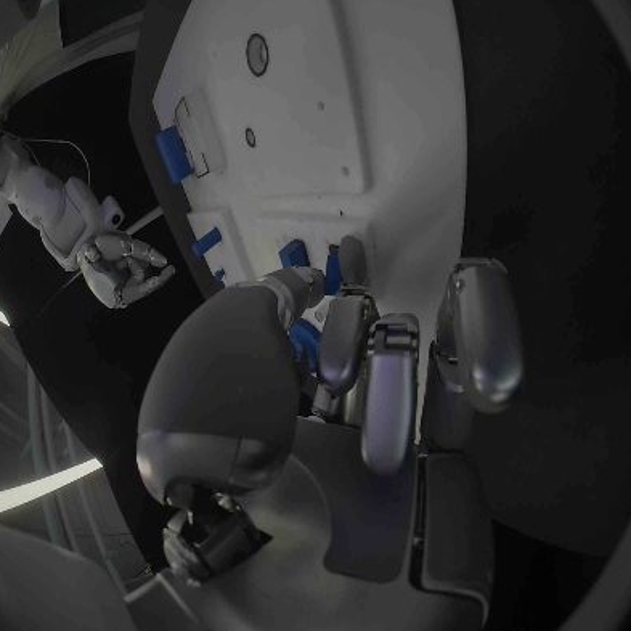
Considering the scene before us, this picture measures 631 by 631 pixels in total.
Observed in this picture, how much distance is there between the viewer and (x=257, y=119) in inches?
4.97

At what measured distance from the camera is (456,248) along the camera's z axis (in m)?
0.100

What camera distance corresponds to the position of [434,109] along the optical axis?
0.234 ft

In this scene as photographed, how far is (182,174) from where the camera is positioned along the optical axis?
0.236m

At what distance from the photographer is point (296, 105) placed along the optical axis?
0.103m

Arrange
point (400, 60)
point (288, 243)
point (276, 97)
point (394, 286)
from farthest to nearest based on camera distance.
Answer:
point (288, 243), point (394, 286), point (276, 97), point (400, 60)

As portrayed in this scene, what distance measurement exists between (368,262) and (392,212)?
0.104ft

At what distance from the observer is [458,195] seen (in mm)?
86

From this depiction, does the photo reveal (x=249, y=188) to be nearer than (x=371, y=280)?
No

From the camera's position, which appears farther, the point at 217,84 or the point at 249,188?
the point at 249,188

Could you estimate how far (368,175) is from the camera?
108 millimetres

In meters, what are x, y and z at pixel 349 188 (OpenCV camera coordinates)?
(0.019, -0.057, 0.115)

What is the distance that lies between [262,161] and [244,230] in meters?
0.103

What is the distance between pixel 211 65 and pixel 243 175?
93mm

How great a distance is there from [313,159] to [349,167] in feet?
0.083

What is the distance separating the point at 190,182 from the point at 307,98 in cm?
27.7

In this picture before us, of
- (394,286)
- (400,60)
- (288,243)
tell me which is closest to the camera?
(400,60)

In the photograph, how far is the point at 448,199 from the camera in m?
0.090

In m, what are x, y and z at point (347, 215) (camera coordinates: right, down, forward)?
(0.021, -0.052, 0.136)

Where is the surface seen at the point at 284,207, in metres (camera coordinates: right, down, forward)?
(-0.025, -0.072, 0.172)

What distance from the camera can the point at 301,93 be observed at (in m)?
0.097

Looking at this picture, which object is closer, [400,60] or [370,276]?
[400,60]

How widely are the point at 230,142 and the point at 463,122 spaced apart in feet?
0.616
